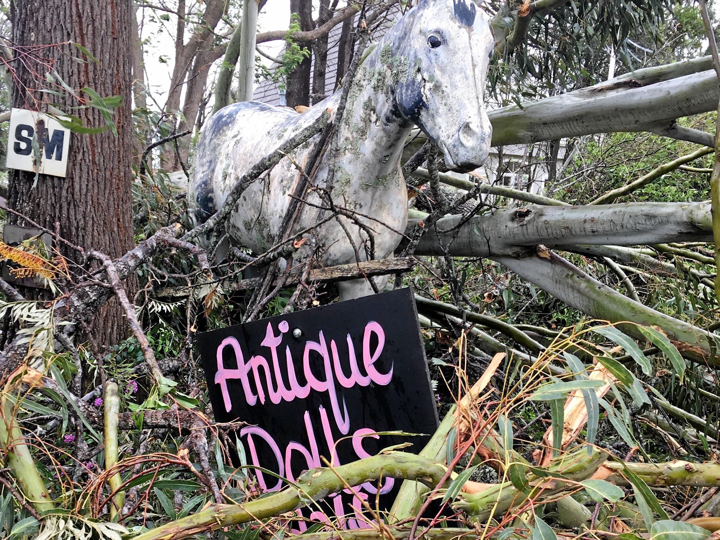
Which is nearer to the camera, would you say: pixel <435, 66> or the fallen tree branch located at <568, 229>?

pixel <435, 66>

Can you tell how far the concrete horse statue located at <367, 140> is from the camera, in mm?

about 3566 mm

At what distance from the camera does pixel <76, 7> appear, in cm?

about 449.0 cm

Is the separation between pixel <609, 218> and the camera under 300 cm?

no

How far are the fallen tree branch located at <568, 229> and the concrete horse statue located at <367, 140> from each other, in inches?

about 37.4 in

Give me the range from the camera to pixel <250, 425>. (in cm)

about 311.3 cm

